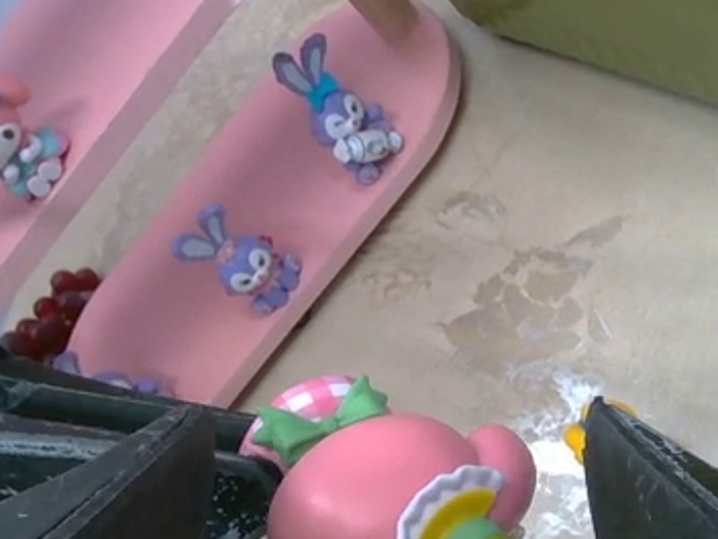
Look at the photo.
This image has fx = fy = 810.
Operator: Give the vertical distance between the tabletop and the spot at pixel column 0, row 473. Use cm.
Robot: 28.6 cm.
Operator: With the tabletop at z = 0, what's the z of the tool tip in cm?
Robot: 25.2 cm.
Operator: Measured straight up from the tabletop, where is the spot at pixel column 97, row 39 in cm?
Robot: 19.4 cm.
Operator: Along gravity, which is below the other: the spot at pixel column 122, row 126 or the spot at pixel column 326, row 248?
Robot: The spot at pixel column 326, row 248.
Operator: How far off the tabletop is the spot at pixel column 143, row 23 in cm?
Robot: 19.3 cm.
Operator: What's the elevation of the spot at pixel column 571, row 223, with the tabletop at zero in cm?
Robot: 0.0 cm.
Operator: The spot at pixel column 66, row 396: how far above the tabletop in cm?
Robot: 26.9 cm.
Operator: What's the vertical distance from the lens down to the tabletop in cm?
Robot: 37.2 cm.
